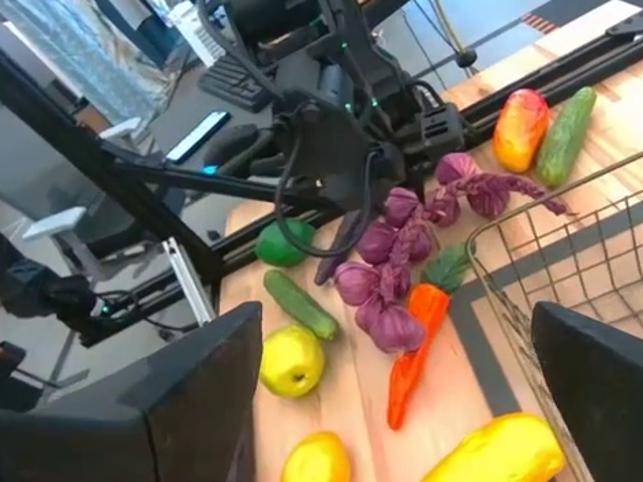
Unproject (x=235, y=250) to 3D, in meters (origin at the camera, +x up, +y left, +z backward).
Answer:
(-0.016, 0.138, -0.737)

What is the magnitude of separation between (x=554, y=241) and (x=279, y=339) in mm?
313

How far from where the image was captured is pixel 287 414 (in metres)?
0.491

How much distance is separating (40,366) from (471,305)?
2.857 meters

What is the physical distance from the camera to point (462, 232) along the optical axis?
0.527 m

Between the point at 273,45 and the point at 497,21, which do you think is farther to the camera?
the point at 497,21

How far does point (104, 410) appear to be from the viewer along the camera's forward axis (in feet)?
0.195

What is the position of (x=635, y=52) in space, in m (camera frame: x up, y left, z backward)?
(0.254, -0.422, -0.555)

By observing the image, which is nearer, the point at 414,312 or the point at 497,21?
the point at 414,312

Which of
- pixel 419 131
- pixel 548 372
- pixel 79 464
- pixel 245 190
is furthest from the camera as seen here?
pixel 245 190

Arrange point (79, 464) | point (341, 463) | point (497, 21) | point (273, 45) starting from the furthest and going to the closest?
point (497, 21) → point (341, 463) → point (273, 45) → point (79, 464)

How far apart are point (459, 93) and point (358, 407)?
54.4 cm

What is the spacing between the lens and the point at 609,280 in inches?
15.50

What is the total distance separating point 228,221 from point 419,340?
0.504 m

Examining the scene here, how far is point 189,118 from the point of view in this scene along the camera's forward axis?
127.0 centimetres

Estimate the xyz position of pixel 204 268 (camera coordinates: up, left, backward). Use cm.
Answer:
(-4.3, 18.2, -71.3)

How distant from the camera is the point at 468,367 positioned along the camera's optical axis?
16.26 inches

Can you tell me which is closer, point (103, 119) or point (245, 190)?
point (245, 190)

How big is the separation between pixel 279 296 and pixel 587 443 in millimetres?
504

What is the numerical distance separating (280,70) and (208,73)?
1029 millimetres

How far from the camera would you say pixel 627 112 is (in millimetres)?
513

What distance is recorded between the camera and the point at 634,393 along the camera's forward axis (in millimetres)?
69

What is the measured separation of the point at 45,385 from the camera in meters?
2.429
